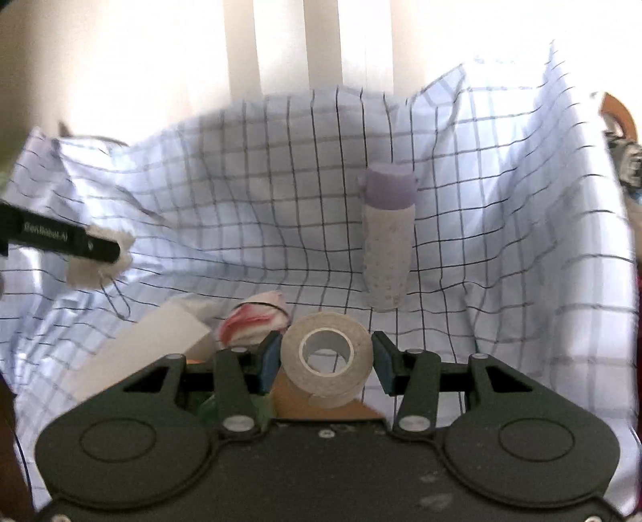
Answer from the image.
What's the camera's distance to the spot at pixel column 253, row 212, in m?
0.41 m from the camera.
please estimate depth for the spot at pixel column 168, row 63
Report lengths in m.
Around 0.36 m.
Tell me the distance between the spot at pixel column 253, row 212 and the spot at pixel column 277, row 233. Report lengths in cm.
5 cm
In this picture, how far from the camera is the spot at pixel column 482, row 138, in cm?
Somewhere near 32 cm.
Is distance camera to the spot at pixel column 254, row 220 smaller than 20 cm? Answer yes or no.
no
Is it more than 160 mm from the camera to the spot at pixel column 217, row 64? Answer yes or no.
yes
